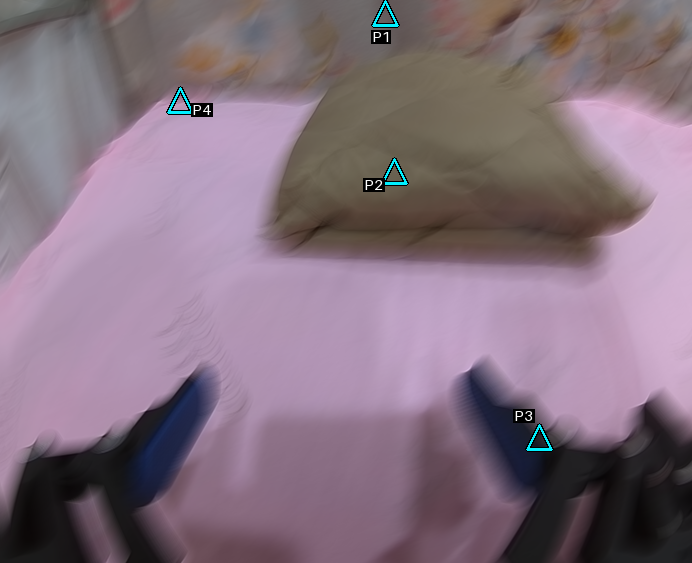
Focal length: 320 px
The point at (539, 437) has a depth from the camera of 7 cm.
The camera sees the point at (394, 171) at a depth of 17 cm.
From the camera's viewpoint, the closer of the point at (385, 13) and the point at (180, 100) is the point at (385, 13).
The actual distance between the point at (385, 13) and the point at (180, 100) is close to 47 cm.
